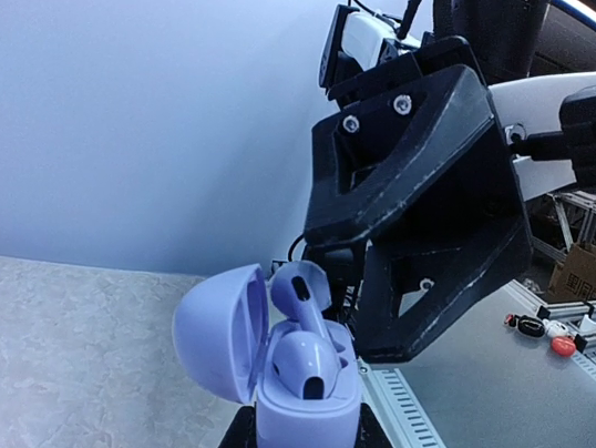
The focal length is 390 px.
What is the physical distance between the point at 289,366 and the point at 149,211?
68.6 centimetres

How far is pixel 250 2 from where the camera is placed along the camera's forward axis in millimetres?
611

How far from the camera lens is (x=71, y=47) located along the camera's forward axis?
573 millimetres

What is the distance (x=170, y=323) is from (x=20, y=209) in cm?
42.4

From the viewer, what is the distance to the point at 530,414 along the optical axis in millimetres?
404

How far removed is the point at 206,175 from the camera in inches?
27.33

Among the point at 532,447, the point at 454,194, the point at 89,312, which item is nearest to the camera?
the point at 454,194

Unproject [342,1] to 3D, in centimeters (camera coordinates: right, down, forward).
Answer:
(8.3, -40.8, 63.9)

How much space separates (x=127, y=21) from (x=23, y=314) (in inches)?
20.01

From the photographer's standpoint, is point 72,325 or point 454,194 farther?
point 72,325

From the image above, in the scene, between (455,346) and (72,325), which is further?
(455,346)

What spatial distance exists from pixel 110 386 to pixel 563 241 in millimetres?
4094

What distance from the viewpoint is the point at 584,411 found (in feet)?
1.313

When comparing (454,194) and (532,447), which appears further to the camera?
(532,447)

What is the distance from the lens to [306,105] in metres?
0.688

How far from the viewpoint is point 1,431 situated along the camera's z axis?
26.6cm

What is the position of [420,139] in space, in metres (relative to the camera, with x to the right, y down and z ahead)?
(0.032, -0.022, 0.099)

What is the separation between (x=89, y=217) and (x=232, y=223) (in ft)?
0.918

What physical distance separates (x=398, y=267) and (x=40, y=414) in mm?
383

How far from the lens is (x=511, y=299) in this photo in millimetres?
737

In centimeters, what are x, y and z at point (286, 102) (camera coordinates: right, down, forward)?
(-2.1, -21.7, 67.9)

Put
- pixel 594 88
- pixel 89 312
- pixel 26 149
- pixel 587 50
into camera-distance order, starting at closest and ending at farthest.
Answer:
1. pixel 594 88
2. pixel 89 312
3. pixel 26 149
4. pixel 587 50

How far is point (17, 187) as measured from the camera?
0.628 m
